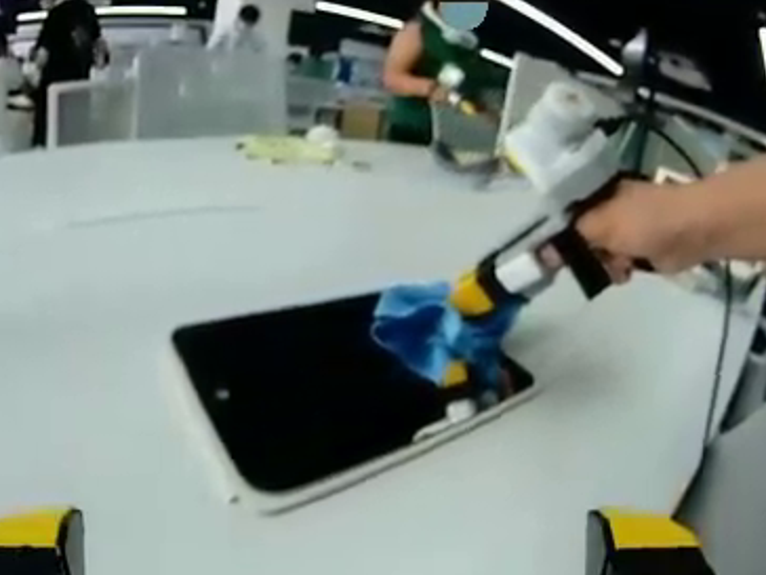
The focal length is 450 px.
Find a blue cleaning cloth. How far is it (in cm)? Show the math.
Position in the image: (421, 329)
Opposite edges: (375, 316), (500, 348)
Apparent size = √((500 - 375)² + (348 - 316)²) = 129 px
Physical size ≈ 10.5 cm
Distance = focal length · physical size / apparent size = 450 · 10.5 / 129 = 36.6 cm
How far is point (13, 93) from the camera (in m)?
1.69
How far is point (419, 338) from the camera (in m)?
0.34
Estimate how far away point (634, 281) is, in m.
0.58
